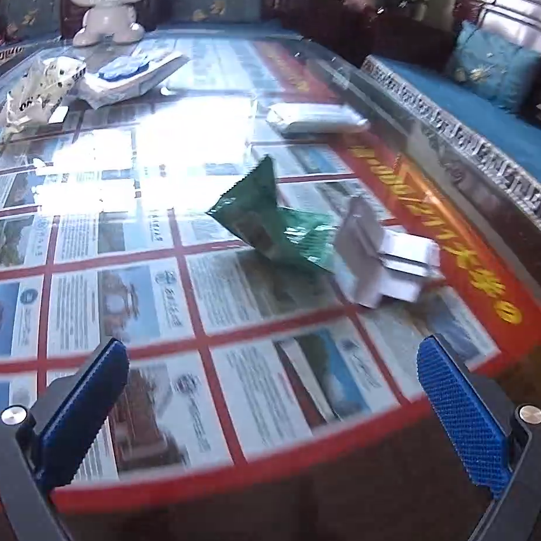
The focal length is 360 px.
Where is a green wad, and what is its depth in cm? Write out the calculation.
Location: (295, 237)
Opposite edges: (236, 183), (324, 269)
Size in pixels = sqrt((324 - 236)^2 + (269 - 183)^2) = 123 px
Real size ≈ 8.9 cm
Distance = focal length * real size / size in pixels = 360 * 8.9 / 123 = 26.0 cm
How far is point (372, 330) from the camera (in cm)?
23.6
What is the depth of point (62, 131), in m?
0.396
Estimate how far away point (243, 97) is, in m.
0.543
